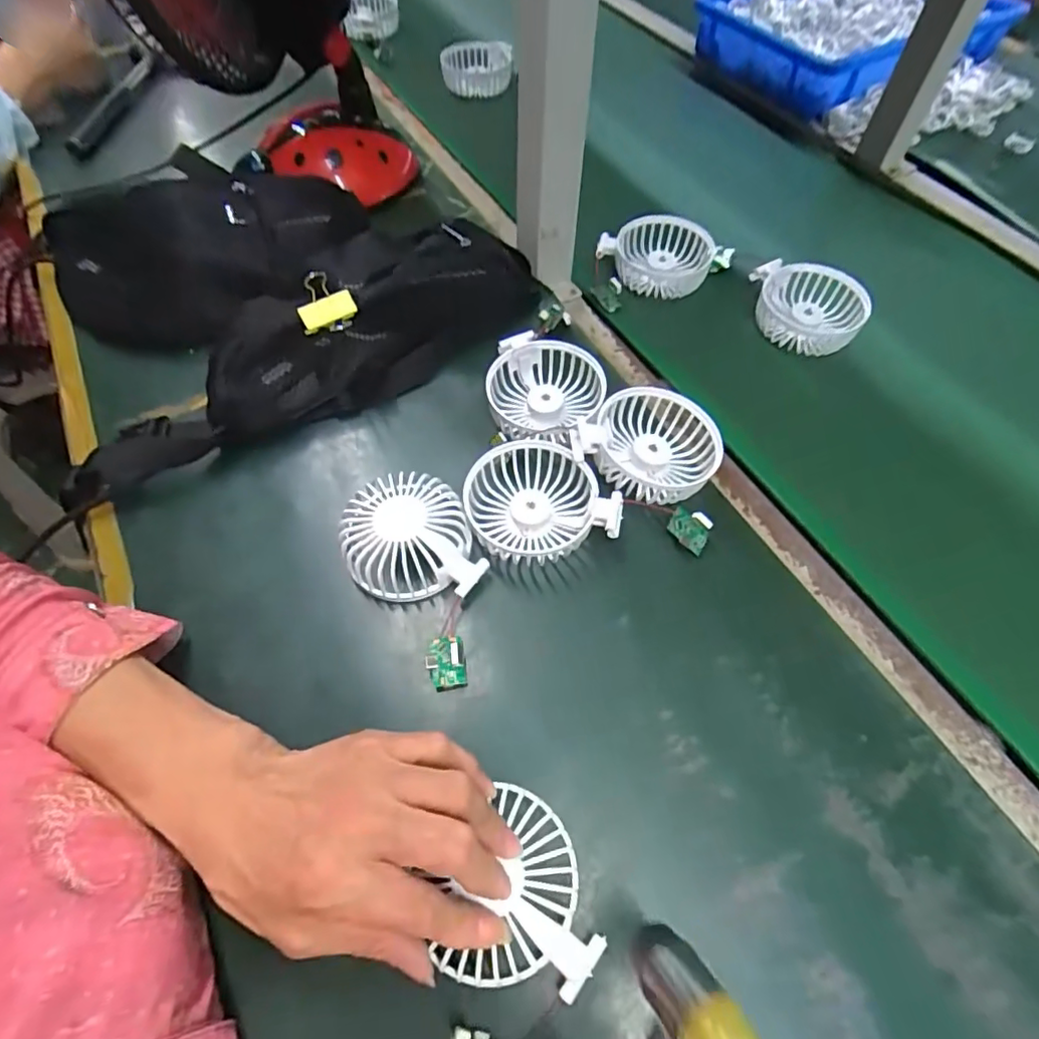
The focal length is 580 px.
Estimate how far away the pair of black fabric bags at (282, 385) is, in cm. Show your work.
Endpoints: (61, 492), (535, 278)
Physical size ≈ 45.1 cm
Size in the image = √((535 - 61)² + (492 - 278)²) = 520 px
Distance = focal length · physical size / size in the image = 580 · 45.1 / 520 = 50.3 cm
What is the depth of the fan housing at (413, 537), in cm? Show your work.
Endpoints: (345, 562), (489, 562)
Physical size ≈ 9.7 cm
Size in the image = 489 - 345 = 144 px
Distance = focal length · physical size / size in the image = 580 · 9.7 / 144 = 39.1 cm
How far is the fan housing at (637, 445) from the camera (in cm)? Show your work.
Endpoints: (605, 401), (703, 488)
Physical size ≈ 9.5 cm
Size in the image = √((703 - 605)² + (488 - 401)²) = 131 px
Distance = focal length · physical size / size in the image = 580 · 9.5 / 131 = 42.1 cm
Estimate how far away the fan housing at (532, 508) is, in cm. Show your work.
Endpoints: (461, 500), (623, 500)
Physical size ≈ 11.3 cm
Size in the image = 623 - 461 = 162 px
Distance = focal length · physical size / size in the image = 580 · 11.3 / 162 = 40.5 cm
